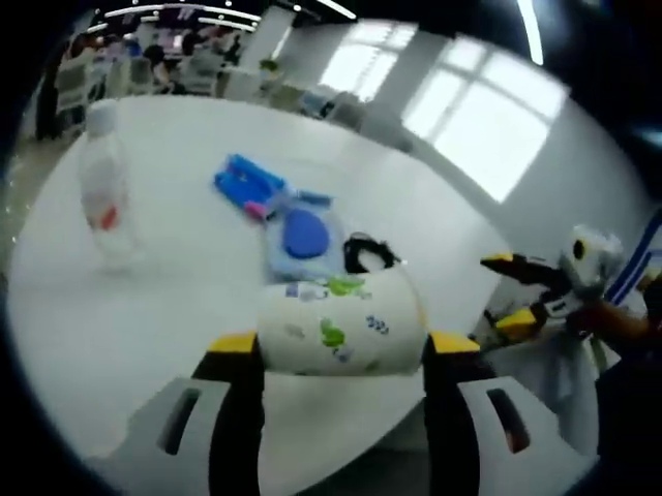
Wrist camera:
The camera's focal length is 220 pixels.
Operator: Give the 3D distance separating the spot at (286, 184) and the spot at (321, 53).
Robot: About 517.6 cm.
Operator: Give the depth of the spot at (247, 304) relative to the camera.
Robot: About 22.1 cm.
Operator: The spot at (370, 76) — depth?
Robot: About 285.5 cm.
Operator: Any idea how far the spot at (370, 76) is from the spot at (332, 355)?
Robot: About 394.4 cm.
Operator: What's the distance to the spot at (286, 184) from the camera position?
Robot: About 33.0 cm.
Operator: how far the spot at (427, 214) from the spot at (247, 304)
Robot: About 69.6 cm.
